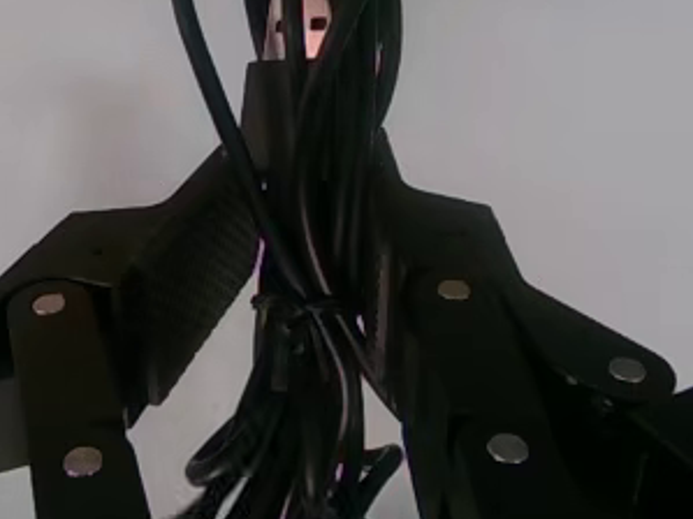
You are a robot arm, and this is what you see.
Prompt: Tell me if the spot at pixel (348, 142) is beyond 3 in from the camera. True or false?
Response: True.

Prompt: What is the Euclidean distance between the spot at pixel (214, 246) and the spot at pixel (469, 371)? In inches, please. Round it. Reply in plain English.
Response: That's roughly 2 in.

Prompt: Quick check: how far is the spot at pixel (675, 59) from the spot at pixel (348, 142)? In inches, please. Round it. Reply in plain English.
Response: Approximately 7 in.

Prompt: How far into the scene is the spot at pixel (675, 59), counting from the camera? In inches, please. Round it. Reply in plain English.
Response: That's 11 in.

